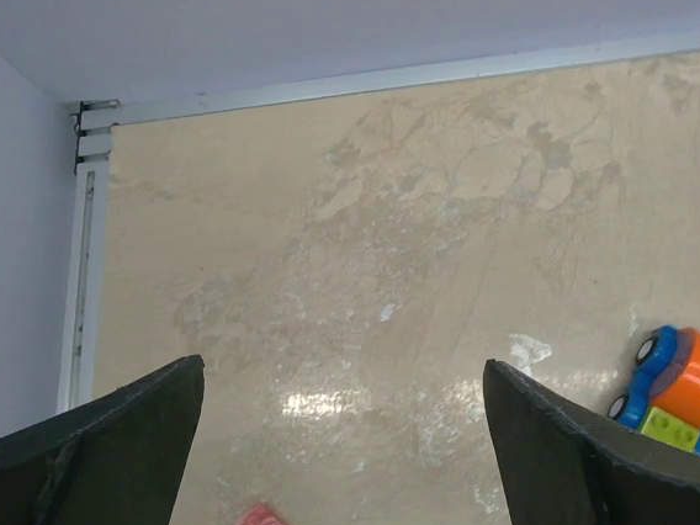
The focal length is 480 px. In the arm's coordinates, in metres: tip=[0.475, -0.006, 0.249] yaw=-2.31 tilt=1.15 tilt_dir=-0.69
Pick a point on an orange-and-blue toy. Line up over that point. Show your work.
Orange-and-blue toy: at (685, 380)
Where the gripper would land: (384, 411)
Offset right in the image ≈ 0.195 m
Offset up in the image ≈ 0.014 m
Image right, in the arm's axes = (cos(yaw), sin(yaw)) = (cos(-2.31), sin(-2.31)) = (-0.674, -0.739)
Image up, in the arm's axes = (-sin(yaw), cos(yaw)) = (0.739, -0.674)
Move = offset right × image right + offset up × image up = 0.195 × (-0.674, -0.739) + 0.014 × (0.739, -0.674) = (-0.121, -0.154) m
Target = tip + move = (0.475, -0.006) + (-0.121, -0.154) = (0.354, -0.160) m
Length of the move = √((-0.121)² + (-0.154)²) = 0.196 m
Already lined up (within 0.02 m)? 0.196 ≥ 0.02, so no
